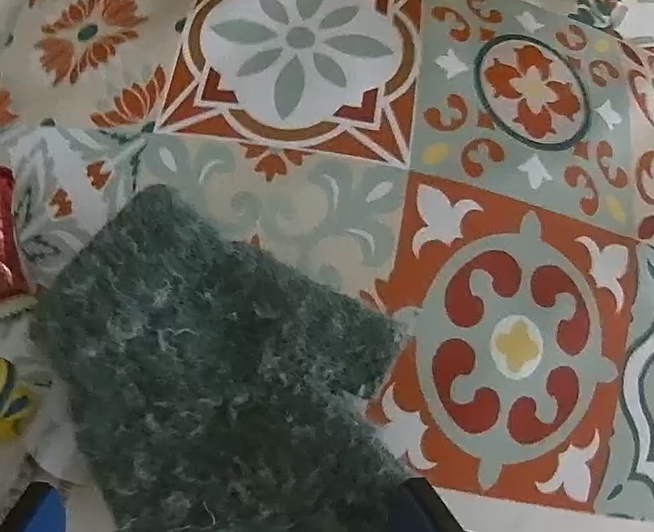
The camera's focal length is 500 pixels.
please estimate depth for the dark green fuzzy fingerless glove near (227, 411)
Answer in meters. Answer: 0.128m
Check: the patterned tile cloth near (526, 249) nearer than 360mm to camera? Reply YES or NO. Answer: YES
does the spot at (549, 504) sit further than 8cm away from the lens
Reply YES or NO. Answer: YES
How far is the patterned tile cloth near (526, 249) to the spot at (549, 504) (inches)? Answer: 3.4in
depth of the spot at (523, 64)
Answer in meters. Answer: 0.180m
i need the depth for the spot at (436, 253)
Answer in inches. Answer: 6.4in
